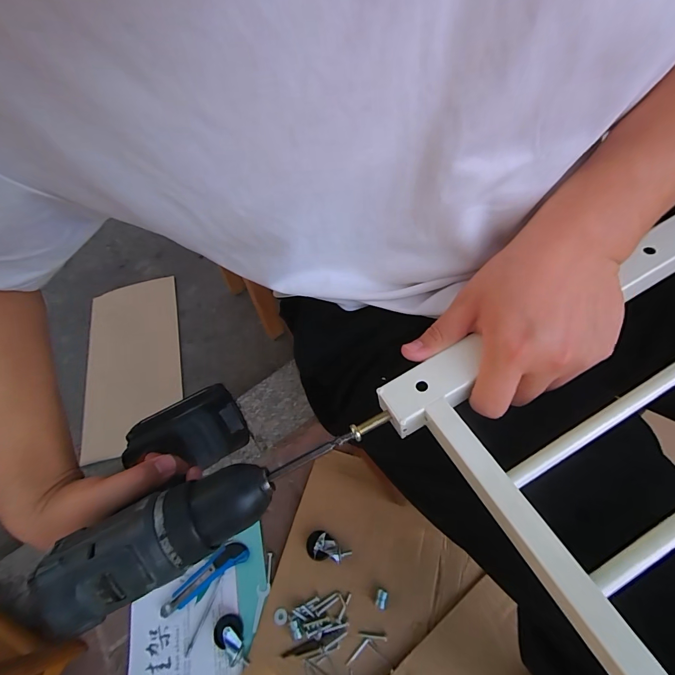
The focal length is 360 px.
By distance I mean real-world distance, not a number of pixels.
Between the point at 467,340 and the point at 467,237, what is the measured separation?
7.3 cm

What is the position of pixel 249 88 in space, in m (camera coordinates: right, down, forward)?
(-0.042, -0.120, 0.174)

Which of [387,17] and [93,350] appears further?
[93,350]

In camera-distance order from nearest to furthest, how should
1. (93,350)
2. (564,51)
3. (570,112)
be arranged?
(564,51)
(570,112)
(93,350)

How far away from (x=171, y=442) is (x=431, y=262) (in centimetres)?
28.9

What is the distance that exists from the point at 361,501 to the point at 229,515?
0.516 meters

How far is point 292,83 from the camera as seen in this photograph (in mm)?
173

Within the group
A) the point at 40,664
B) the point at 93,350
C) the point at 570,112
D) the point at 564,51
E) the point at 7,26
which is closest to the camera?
the point at 7,26

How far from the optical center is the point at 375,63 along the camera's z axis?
0.170 meters

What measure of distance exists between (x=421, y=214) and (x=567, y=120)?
9.3 cm

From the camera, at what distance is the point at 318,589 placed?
620mm

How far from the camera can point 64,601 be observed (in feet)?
0.656

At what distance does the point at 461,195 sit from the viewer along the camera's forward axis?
23.0 centimetres

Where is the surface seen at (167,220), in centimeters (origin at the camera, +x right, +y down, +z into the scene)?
(-11.4, -7.8, 24.2)

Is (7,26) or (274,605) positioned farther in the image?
(274,605)

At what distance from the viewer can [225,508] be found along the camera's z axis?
0.737 feet

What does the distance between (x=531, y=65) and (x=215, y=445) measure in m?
0.386

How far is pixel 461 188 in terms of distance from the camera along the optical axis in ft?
0.742

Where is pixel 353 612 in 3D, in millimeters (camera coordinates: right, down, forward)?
(27, 457, 599)

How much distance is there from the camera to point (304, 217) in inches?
9.53

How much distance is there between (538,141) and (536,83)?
3.7cm

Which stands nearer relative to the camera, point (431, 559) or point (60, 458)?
point (60, 458)

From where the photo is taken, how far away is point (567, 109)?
0.646ft
